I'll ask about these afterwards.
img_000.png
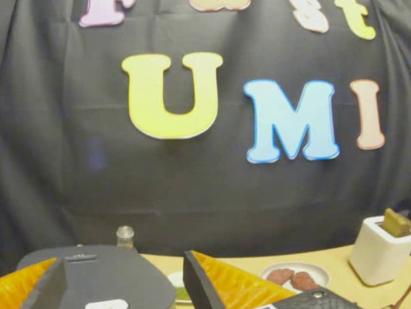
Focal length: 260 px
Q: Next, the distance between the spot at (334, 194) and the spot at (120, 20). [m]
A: 1.111
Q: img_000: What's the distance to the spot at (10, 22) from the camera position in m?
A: 0.733
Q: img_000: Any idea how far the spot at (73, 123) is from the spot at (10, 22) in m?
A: 0.671
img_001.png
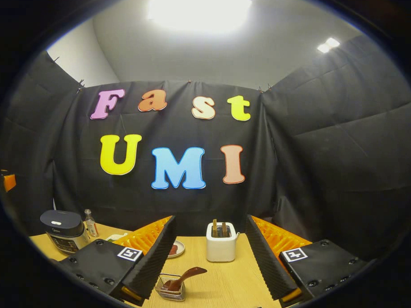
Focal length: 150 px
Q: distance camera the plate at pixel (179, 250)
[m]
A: 0.548
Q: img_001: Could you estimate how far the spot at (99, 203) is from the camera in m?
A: 0.763
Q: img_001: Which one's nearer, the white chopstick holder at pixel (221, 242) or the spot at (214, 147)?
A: white chopstick holder at pixel (221, 242)
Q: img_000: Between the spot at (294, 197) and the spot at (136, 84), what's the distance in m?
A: 0.715
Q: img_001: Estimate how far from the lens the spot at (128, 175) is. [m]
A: 0.867
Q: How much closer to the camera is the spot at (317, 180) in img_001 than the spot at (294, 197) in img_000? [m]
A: 0.295
